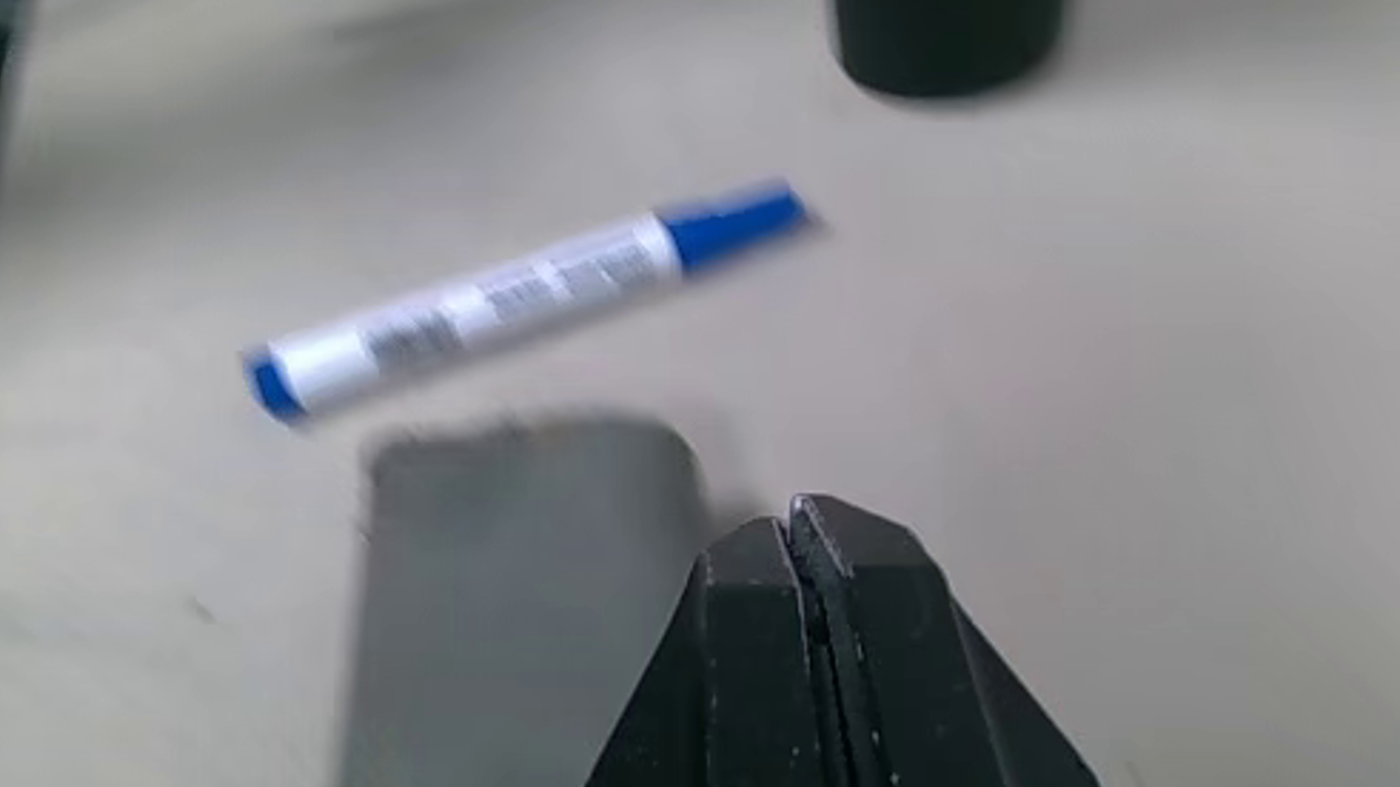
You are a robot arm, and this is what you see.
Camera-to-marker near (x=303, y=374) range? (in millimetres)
about 237 mm
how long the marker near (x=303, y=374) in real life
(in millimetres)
about 124 mm
